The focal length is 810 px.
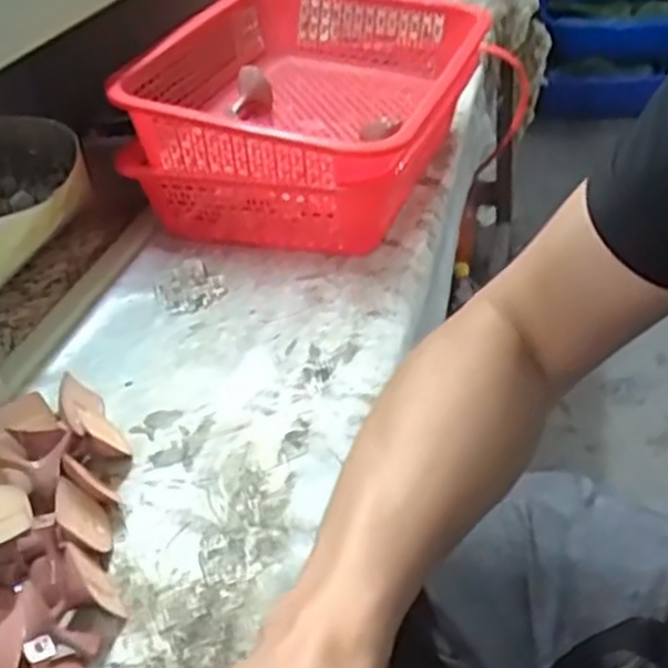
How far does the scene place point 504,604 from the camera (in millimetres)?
577

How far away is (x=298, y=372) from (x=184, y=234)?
0.253 metres

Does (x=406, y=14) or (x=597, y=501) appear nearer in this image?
(x=597, y=501)

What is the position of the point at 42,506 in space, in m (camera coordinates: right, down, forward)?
(-0.187, 0.111, 0.507)

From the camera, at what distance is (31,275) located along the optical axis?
2.342 ft

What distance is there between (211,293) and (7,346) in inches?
6.85

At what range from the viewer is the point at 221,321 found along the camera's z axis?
0.676m

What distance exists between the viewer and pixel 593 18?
2413 mm

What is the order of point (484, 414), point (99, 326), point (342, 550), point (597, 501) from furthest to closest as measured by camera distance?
1. point (99, 326)
2. point (597, 501)
3. point (484, 414)
4. point (342, 550)

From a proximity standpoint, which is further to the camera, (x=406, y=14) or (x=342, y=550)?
(x=406, y=14)

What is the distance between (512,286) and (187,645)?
26.1 cm

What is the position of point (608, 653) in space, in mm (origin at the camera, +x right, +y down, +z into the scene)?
(165, 192, 484)

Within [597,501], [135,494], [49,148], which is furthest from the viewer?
[49,148]

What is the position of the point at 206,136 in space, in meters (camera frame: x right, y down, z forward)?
(-0.112, -0.173, 0.716)

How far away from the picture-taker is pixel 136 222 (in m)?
0.798

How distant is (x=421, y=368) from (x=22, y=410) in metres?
0.298

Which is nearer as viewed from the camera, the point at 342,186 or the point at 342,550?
the point at 342,550

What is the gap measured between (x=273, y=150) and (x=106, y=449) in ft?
0.973

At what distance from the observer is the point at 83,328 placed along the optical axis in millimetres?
679

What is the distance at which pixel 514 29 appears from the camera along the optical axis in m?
1.390

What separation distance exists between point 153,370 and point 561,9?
7.183 feet

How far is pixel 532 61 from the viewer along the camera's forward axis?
169.5cm

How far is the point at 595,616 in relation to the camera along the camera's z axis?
20.27 inches
